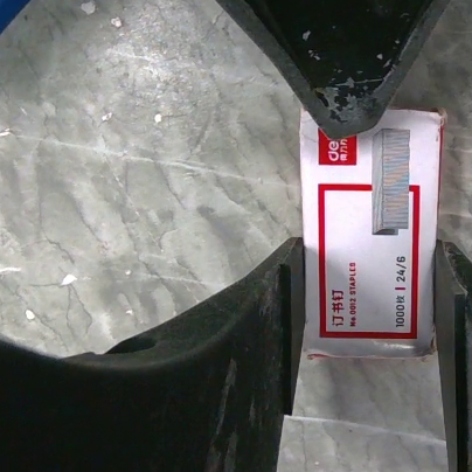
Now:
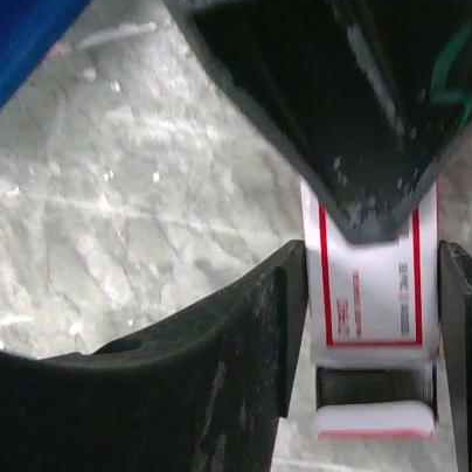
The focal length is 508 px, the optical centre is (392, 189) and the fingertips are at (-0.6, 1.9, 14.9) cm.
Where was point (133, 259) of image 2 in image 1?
[132, 206]
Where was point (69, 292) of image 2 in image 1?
[63, 241]
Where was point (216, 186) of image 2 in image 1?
[222, 129]
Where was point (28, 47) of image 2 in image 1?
out of view
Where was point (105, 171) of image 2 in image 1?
[104, 112]
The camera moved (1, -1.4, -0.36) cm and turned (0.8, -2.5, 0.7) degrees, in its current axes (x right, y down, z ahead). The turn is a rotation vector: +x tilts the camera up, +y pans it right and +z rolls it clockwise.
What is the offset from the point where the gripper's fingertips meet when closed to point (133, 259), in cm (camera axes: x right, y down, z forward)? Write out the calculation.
Match in image 1: (132, 206)
Lens distortion: small
Without the rotation = (132, 206) rotated by (-0.8, 2.5, -0.7) degrees = (159, 216)
Shift in y = 216 − 259 = -43 px
Pixels from centre = 216 − 189 = 27 px
Depth = (focal length × move down − pixels from centre × move ahead) / shift = (508 × (-1.4) − 27 × (-0.36)) / (-43) = (-711.2 − (-9.72)) / (-43) = -701.48 / (-43) = 16.3 cm
Right of the camera = (x − centre x) × depth / focal length = (133 − 392) × 16.3 / 508 = -8.3 cm
Down from the camera = (y − centre y) × depth / focal length = (259 − 189) × 16.3 / 508 = 2.2 cm
Offset = (right, down, depth) − fingertips = (-8.3, 2.2, 16.3) − (-0.6, 1.9, 14.9) = (-7.7, 0.3, 1.4) cm
Between the fingers? no
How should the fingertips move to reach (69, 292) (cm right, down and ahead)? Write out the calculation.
Match in image 1: (63, 241)
Lens distortion: small
Without the rotation = (63, 241) rotated by (-0.8, 2.5, -0.7) degrees = (94, 250)
Shift in y = 250 − 292 = -42 px
Pixels from centre = 250 − 189 = 61 px
Depth = (focal length × move down − pixels from centre × move ahead) / shift = (508 × (-1.4) − 61 × (-0.36)) / (-42) = (-711.2 − (-21.96)) / (-42) = -689.24 / (-42) = 16.4 cm
Right of the camera = (x − centre x) × depth / focal length = (69 − 392) × 16.4 / 508 = -10.4 cm
Down from the camera = (y − centre y) × depth / focal length = (292 − 189) × 16.4 / 508 = 3.3 cm
Offset = (right, down, depth) − fingertips = (-10.4, 3.3, 16.4) − (-0.6, 1.9, 14.9) = (-9.8, 1.4, 1.5) cm
Between the fingers? no
